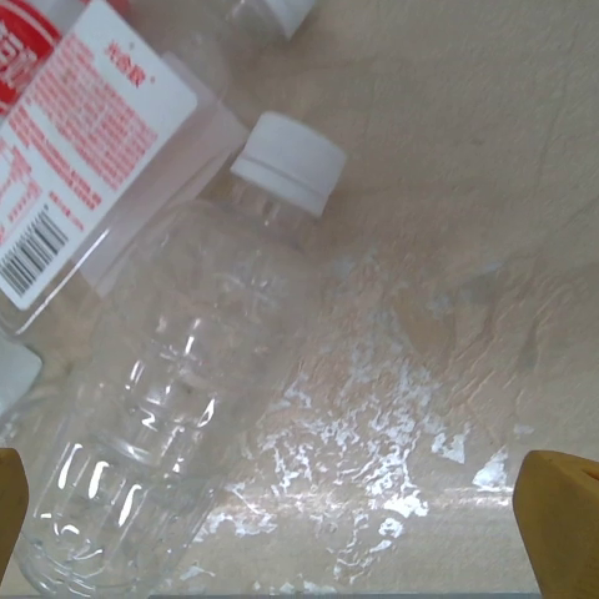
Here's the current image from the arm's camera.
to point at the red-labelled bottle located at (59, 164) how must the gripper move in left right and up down left: 2.7 inches, then up: 1.6 inches
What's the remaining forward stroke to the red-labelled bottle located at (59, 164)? 3.5 inches
